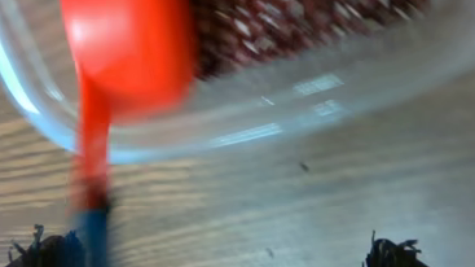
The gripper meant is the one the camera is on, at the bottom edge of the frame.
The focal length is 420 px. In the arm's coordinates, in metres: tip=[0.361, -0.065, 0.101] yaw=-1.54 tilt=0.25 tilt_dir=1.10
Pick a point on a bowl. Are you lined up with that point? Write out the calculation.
Bowl: pixel (284, 99)
Where the gripper would land: (279, 109)
Gap right in the picture ≈ 0.002 m
Gap up in the picture ≈ 0.005 m
Picture right, in the arm's axes = (cos(yaw), sin(yaw)) = (cos(-1.54), sin(-1.54)) = (0.031, -1.000)
Picture up, in the arm's axes = (-sin(yaw), cos(yaw)) = (1.000, 0.031)
Move = gap right · picture right + gap up · picture up = 0.002 · (0.031, -1.000) + 0.005 · (1.000, 0.031) = (0.005, -0.002) m
New position = tip + move = (0.361, -0.065) + (0.005, -0.002) = (0.366, -0.067) m
Distance to move = √(0.005² + (-0.002)²) = 0.005 m
Lined up (within 0.02 m)? 0.005 < 0.02, so yes
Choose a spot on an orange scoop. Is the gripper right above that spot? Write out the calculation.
Orange scoop: pixel (128, 22)
Where the gripper would land: (279, 109)
Gap right in the picture ≈ -0.040 m
Gap up in the picture ≈ 0.047 m
Picture right, in the arm's axes = (cos(yaw), sin(yaw)) = (cos(-1.54), sin(-1.54)) = (0.031, -1.000)
Picture up, in the arm's axes = (-sin(yaw), cos(yaw)) = (1.000, 0.031)
Move = gap right · picture right + gap up · picture up = -0.040 · (0.031, -1.000) + 0.047 · (1.000, 0.031) = (0.046, 0.041) m
New position = tip + move = (0.361, -0.065) + (0.046, 0.041) = (0.407, -0.024) m
Distance to move = √(0.046² + 0.041²) = 0.062 m
Lined up (within 0.02 m)? 0.062 ≥ 0.02, so no
